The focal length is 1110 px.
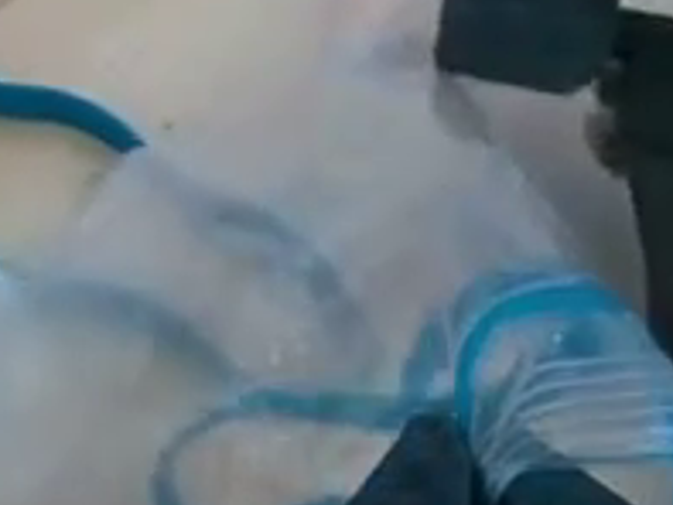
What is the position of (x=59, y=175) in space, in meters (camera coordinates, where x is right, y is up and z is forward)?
(-0.069, 0.019, 0.276)

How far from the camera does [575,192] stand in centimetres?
28.4

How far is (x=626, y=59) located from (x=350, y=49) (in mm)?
95

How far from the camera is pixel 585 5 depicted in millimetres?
218

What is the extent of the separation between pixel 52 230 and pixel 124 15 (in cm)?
6.4

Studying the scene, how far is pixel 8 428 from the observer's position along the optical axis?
0.815ft

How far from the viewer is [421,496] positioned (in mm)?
82

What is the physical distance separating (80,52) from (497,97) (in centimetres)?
11.0

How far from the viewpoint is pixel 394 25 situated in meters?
0.30

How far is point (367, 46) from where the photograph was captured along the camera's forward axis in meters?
0.30

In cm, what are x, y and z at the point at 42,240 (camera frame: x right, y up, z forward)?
(-7.2, 0.3, 26.9)

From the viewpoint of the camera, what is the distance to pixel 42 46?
0.29 m

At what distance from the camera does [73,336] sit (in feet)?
0.84
